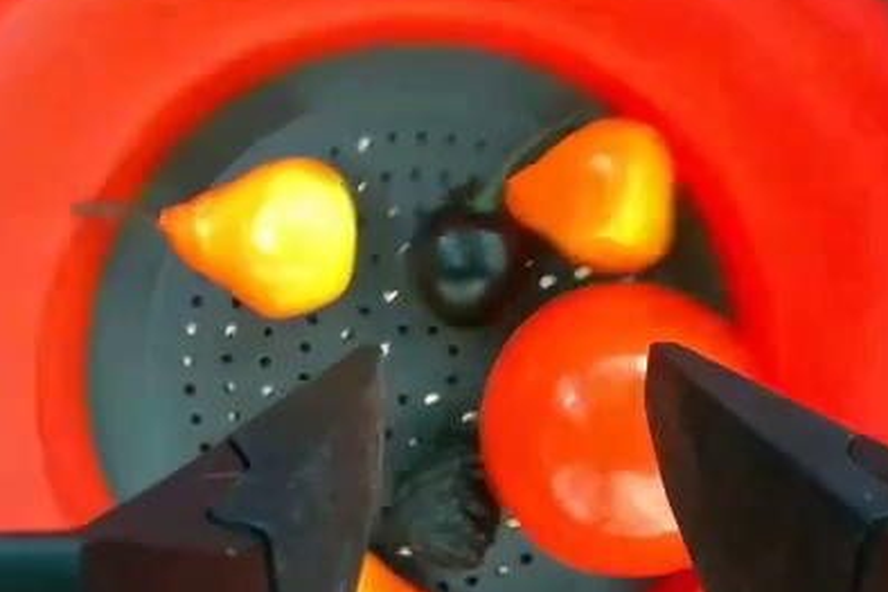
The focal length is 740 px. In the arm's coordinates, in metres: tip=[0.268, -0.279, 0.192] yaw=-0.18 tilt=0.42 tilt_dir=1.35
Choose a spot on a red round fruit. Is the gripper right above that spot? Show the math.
Red round fruit: at (569, 453)
Spot straight below the gripper: (517, 371)
Error right in the picture ≈ 0.009 m
Error up in the picture ≈ -0.014 m
Picture right, in the arm's axes = (cos(yaw), sin(yaw)) = (cos(-0.18), sin(-0.18)) = (0.984, -0.179)
Picture up, in the arm's axes = (-sin(yaw), cos(yaw)) = (0.179, 0.984)
Move = error right × picture right + error up × picture up = 0.009 × (0.984, -0.179) + (-0.014) × (0.179, 0.984) = (0.006, -0.015) m
New position = tip + move = (0.268, -0.279) + (0.006, -0.015) = (0.274, -0.294) m
Distance to move = √(0.006² + (-0.015)²) = 0.016 m
Lined up (within 0.02 m)? 0.016 < 0.02, so yes
